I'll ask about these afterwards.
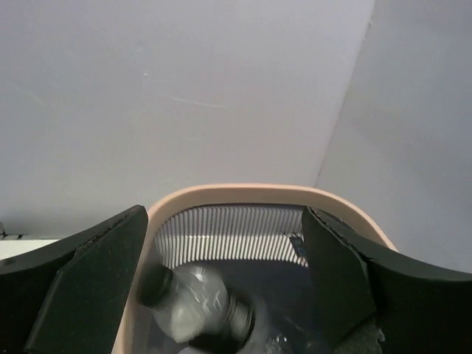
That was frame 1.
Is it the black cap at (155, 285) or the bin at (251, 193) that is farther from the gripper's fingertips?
bin
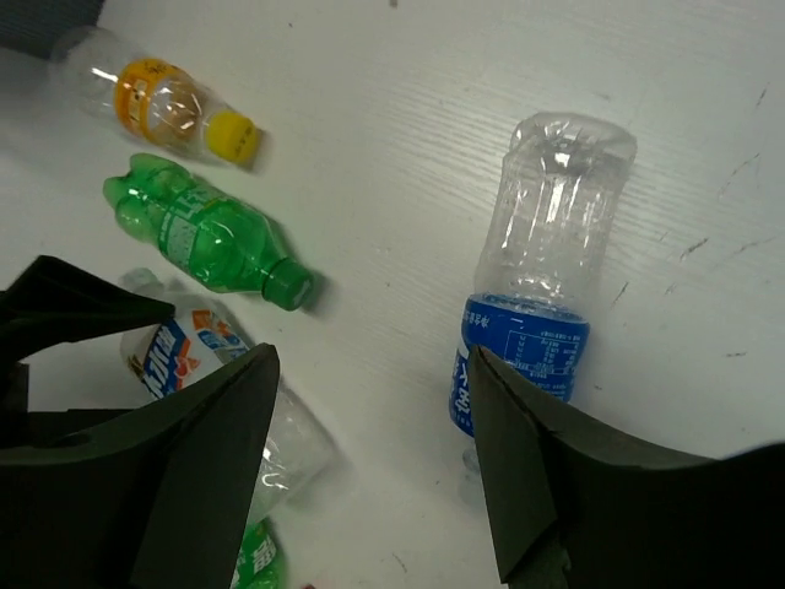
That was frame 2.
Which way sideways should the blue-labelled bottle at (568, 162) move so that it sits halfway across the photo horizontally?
left
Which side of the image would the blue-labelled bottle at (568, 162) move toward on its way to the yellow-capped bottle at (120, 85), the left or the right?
left
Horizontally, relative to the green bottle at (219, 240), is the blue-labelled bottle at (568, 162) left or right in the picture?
right
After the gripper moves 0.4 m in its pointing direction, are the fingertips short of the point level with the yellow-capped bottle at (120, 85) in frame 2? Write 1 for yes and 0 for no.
0
